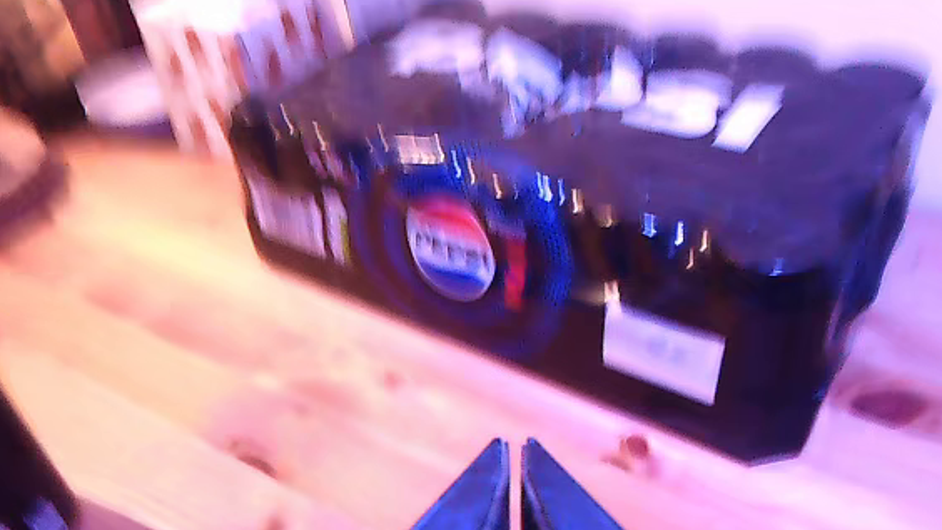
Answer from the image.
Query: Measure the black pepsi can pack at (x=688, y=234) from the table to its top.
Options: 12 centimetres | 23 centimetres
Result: 12 centimetres
